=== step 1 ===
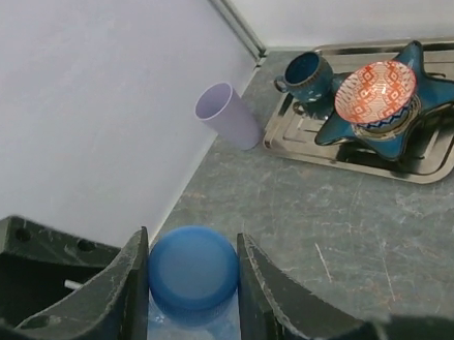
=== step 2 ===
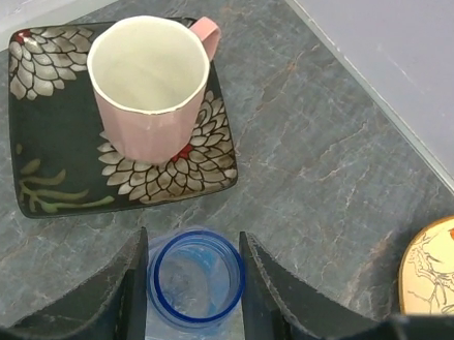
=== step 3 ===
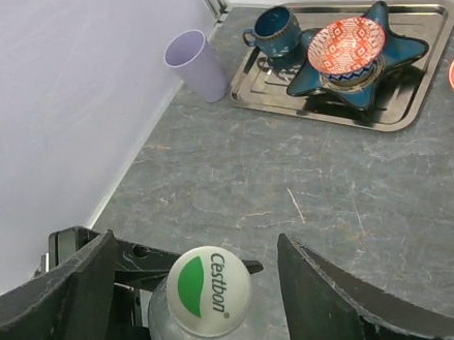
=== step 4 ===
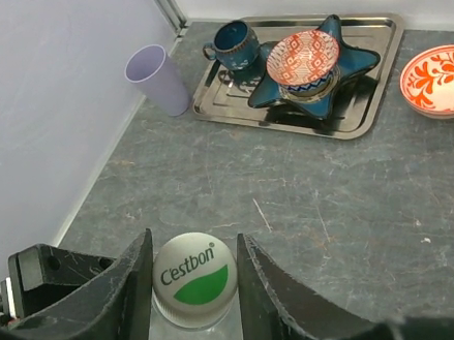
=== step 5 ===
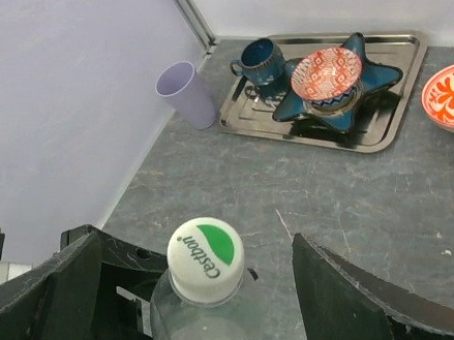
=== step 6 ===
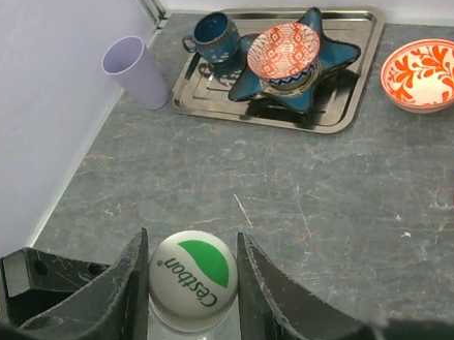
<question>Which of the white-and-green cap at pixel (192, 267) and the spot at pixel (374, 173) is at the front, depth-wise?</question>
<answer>the white-and-green cap at pixel (192, 267)</answer>
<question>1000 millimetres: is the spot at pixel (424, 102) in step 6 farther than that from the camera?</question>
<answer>no</answer>
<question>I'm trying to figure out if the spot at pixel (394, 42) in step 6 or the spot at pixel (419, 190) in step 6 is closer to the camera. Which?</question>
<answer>the spot at pixel (419, 190) in step 6</answer>
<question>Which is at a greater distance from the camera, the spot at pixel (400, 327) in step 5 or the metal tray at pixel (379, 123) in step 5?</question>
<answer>the metal tray at pixel (379, 123) in step 5</answer>
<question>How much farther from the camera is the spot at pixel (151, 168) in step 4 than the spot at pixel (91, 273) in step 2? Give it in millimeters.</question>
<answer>446 millimetres</answer>
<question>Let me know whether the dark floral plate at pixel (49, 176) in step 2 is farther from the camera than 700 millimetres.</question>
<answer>no</answer>
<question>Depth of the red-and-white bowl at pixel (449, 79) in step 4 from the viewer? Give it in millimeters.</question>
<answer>609 millimetres</answer>
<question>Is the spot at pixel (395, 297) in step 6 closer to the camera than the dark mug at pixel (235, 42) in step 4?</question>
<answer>yes</answer>
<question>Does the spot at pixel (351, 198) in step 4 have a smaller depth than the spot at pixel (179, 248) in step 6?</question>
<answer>no</answer>
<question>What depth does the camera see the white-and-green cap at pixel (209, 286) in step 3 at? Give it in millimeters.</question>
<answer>153 millimetres</answer>
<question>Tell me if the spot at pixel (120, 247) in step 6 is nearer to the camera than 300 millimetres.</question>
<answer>no</answer>
